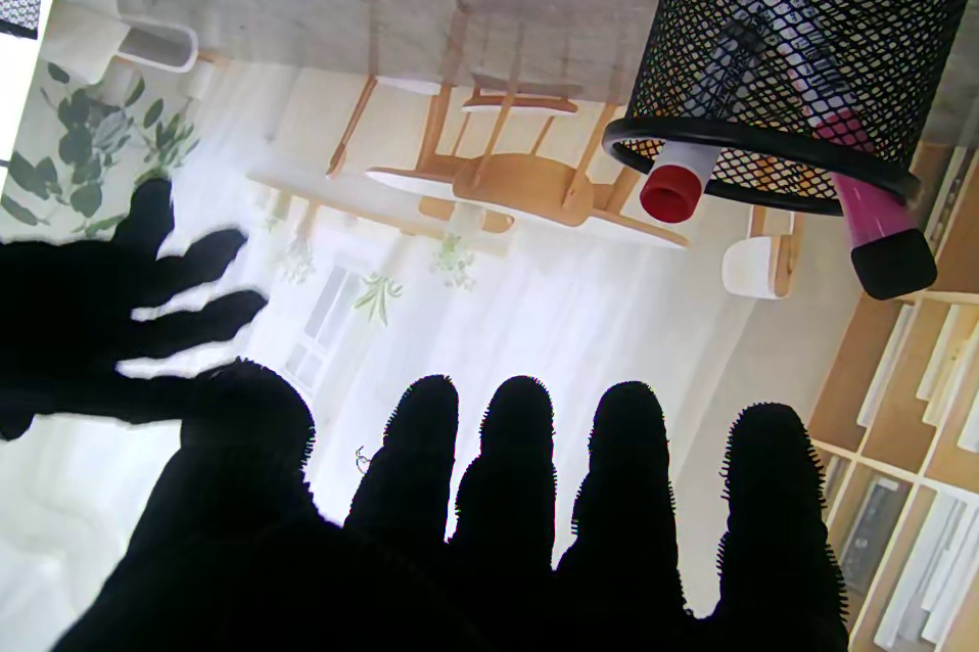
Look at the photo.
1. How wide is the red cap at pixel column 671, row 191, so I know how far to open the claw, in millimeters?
14mm.
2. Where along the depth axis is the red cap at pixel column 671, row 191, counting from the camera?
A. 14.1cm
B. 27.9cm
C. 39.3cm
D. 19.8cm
A.
